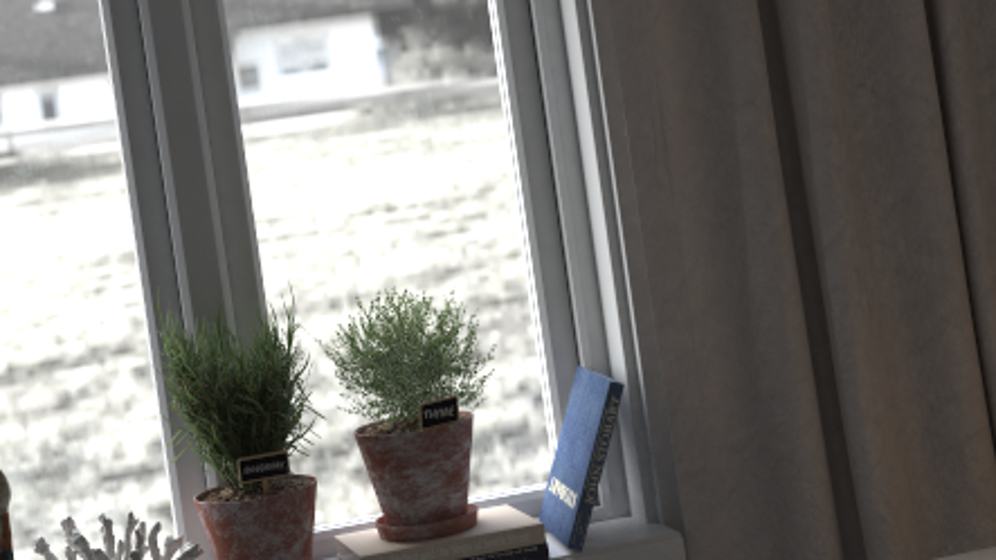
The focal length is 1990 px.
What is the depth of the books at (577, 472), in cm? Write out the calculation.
Endpoints: (603, 373), (559, 542)
Actual size ≈ 22.8 cm
Apparent size = √((603 − 559)² + (542 − 373)²) = 175 px
Depth = focal length × actual size ÷ apparent size = 1990 × 22.8 ÷ 175 = 259.3 cm
